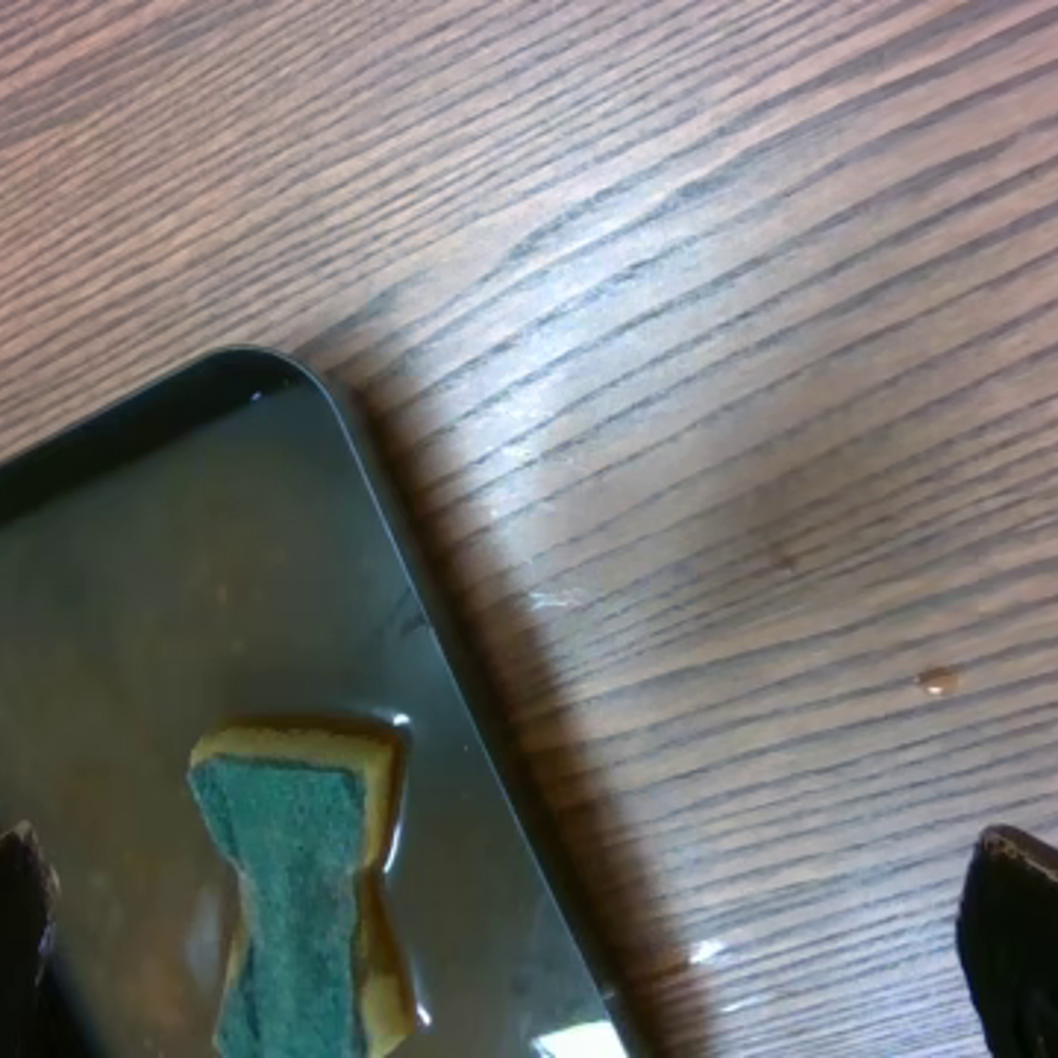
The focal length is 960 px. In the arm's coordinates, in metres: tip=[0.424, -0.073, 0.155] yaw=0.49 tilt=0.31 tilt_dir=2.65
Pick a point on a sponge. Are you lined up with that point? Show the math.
Sponge: pixel (298, 880)
Going straight down, the gripper lands at: (608, 553)
Offset right in the picture ≈ -0.077 m
Offset up in the picture ≈ -0.087 m
Picture right, in the arm's axes = (cos(yaw), sin(yaw)) = (cos(0.49), sin(0.49)) = (0.882, 0.471)
Picture up, in the arm's axes = (-sin(yaw), cos(yaw)) = (-0.471, 0.882)
Move = offset right × picture right + offset up × picture up = -0.077 × (0.882, 0.471) + (-0.087) × (-0.471, 0.882) = (-0.027, -0.113) m
Target = tip + move = (0.424, -0.073) + (-0.027, -0.113) = (0.397, -0.186) m
Distance to move = √((-0.027)² + (-0.113)²) = 0.116 m
Lined up (within 0.02 m)? 0.116 ≥ 0.02, so no
